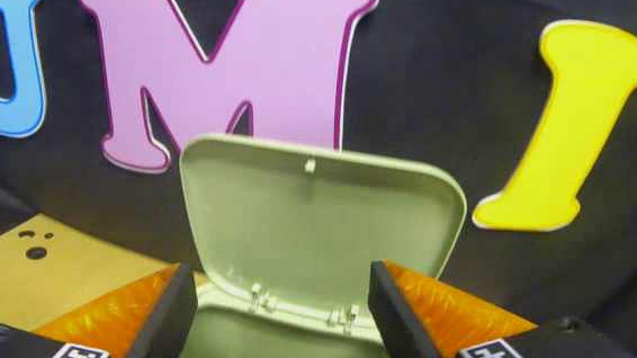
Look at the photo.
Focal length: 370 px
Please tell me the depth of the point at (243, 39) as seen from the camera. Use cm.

32.3 cm.

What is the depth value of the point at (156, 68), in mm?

354 mm.

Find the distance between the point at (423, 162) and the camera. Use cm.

37.4 cm.

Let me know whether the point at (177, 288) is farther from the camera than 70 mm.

Yep.

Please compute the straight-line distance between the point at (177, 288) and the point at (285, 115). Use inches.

10.6 in.

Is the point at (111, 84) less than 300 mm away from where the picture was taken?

Nope.

